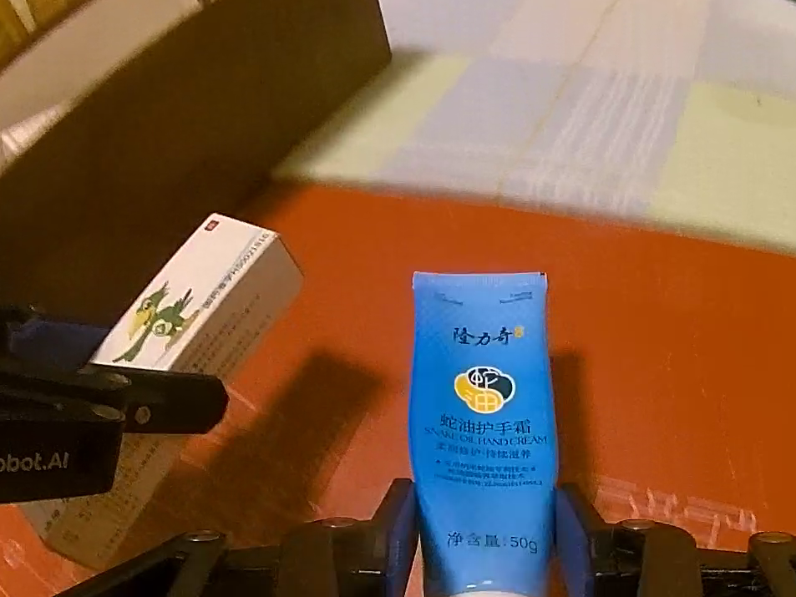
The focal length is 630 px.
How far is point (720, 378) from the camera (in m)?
0.232
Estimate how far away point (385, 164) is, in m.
0.344
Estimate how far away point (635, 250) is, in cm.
27.6
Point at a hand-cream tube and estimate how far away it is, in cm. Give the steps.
Location: (483, 422)
Opposite edges: (411, 470), (558, 470)
Span in pixels = 558 - 411 = 147 px
True span ~ 3.5 cm
Distance = focal length * true span / span in pixels = 630 * 3.5 / 147 = 15.0 cm
